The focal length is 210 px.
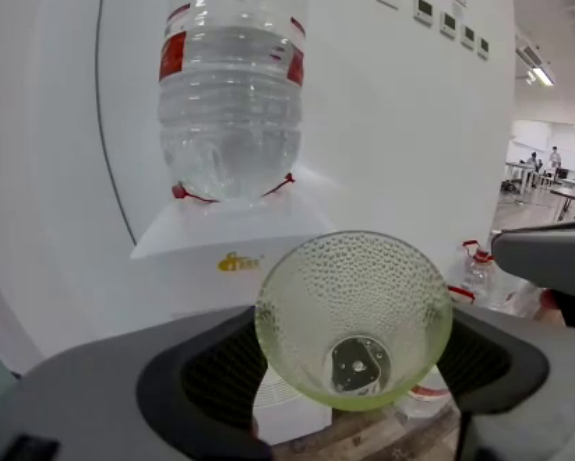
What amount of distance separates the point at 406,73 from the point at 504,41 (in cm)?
85.0

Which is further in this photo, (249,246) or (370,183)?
(370,183)

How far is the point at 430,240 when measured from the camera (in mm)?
808

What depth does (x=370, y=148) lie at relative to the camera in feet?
1.911

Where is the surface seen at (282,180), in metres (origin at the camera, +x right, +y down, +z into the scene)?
(-0.012, -0.099, 0.425)

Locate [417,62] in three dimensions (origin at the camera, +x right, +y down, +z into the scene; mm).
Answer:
(407, -570, 476)

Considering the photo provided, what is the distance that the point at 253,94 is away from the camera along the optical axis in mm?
265

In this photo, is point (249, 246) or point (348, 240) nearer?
point (348, 240)

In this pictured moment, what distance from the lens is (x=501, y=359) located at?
1.73 inches

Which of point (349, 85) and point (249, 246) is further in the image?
point (349, 85)

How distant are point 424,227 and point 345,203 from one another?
16.51 inches

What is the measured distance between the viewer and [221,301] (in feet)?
1.080

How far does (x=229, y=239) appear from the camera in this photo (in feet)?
0.997

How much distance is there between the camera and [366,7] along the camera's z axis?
1.261ft

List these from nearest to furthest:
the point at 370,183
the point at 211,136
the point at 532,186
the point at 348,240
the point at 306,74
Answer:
the point at 348,240
the point at 211,136
the point at 306,74
the point at 370,183
the point at 532,186

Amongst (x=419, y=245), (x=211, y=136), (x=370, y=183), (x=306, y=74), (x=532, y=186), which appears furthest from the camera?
(x=532, y=186)

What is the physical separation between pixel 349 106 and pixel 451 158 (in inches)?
20.69

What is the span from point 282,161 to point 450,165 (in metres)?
0.752

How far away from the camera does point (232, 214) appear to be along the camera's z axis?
1.182 feet

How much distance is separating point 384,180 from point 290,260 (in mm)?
641

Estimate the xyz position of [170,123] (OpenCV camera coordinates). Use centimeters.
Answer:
(-17.8, -14.6, 28.2)

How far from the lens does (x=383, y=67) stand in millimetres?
477

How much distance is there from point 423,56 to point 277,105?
0.643 m
